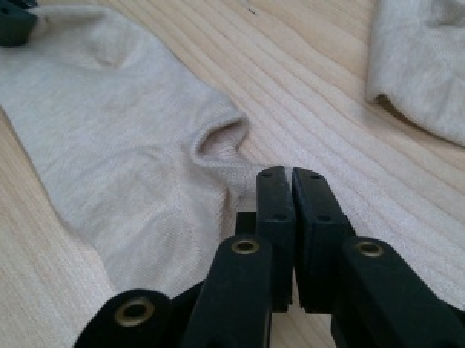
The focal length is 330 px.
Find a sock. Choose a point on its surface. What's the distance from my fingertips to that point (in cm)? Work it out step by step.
Where the fingertips would meet: at (286, 209), depth ≈ 11.2 cm
Sock: at (131, 132), depth ≈ 13.0 cm
Ahead = object depth − fingertip depth = 13.0 − 11.2 = 1.8 cm
Right of the fingertips ≈ -5.9 cm
Down from the fingertips ≈ -2.9 cm
Straight-line distance = √(ahead² + right² + down²) = √(1.8² + (-5.9)² + (-2.9)²) = 6.8 cm
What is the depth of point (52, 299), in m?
0.123
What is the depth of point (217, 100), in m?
0.142
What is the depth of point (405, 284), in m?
0.061
